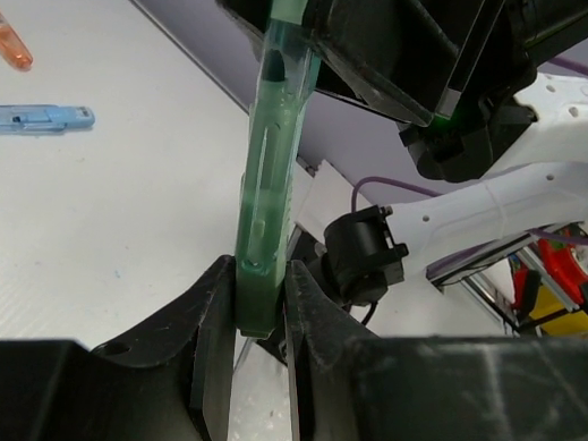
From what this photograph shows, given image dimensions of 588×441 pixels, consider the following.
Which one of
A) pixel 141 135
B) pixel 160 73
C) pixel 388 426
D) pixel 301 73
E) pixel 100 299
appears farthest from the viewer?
pixel 160 73

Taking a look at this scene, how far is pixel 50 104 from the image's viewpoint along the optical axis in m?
0.420

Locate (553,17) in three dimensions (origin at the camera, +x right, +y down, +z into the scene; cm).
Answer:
(12.4, -9.7, 21.3)

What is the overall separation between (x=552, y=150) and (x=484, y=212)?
0.121m

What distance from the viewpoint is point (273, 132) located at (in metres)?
0.100

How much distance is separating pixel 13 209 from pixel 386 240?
1.115 ft

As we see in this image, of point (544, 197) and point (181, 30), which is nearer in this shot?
point (544, 197)

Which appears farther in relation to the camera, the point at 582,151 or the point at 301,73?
the point at 582,151

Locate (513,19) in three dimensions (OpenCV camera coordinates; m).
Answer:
(0.104, -0.095, 0.211)

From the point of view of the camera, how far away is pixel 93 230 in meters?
0.395

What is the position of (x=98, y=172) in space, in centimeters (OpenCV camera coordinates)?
(-19.4, -4.7, 43.0)

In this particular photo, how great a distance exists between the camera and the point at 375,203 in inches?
31.07

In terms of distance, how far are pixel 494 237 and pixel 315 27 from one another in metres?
0.409

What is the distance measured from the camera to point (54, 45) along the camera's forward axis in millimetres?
476

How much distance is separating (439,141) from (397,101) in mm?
146

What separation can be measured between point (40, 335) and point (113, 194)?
0.157m

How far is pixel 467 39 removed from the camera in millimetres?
144

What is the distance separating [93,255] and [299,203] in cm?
32.7

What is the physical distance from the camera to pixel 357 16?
92 mm

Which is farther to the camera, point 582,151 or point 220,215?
point 220,215

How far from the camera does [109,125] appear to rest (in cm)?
47.3

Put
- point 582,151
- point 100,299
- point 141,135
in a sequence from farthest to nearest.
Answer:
1. point 141,135
2. point 100,299
3. point 582,151

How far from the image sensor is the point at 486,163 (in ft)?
0.900
